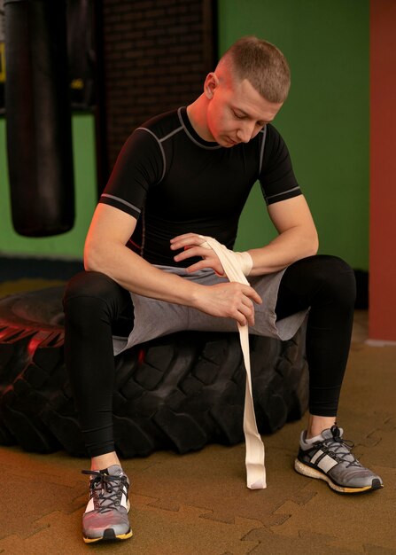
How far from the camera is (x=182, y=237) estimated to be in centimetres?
196

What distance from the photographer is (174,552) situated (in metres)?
1.63

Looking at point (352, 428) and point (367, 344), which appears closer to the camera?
point (352, 428)

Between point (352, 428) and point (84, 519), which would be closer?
point (84, 519)

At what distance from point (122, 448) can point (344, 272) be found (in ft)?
2.41

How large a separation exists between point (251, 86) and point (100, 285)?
0.57 meters

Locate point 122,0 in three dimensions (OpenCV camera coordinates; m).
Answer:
(-0.48, -1.75, 5.16)

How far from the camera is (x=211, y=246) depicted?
6.45 feet

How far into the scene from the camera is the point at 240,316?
1869 mm

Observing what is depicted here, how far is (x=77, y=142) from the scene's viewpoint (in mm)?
5578

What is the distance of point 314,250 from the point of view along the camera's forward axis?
2.11 m

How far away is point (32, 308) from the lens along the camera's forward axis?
2598mm

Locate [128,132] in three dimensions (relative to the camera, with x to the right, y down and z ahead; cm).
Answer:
(-45, -94, 526)

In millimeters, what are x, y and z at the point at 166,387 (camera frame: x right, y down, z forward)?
(-83, 287, 2119)

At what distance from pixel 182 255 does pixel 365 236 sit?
2423 millimetres

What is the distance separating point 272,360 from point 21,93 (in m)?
1.96

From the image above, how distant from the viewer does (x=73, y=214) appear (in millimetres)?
3852

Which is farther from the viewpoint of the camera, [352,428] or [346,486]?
[352,428]

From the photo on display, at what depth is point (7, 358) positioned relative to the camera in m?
2.22

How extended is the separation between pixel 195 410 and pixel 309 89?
2558 millimetres

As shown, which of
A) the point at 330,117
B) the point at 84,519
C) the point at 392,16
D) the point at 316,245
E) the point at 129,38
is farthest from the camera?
the point at 129,38

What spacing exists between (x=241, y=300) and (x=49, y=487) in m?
0.66

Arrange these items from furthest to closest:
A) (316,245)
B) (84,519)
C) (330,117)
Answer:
(330,117), (316,245), (84,519)
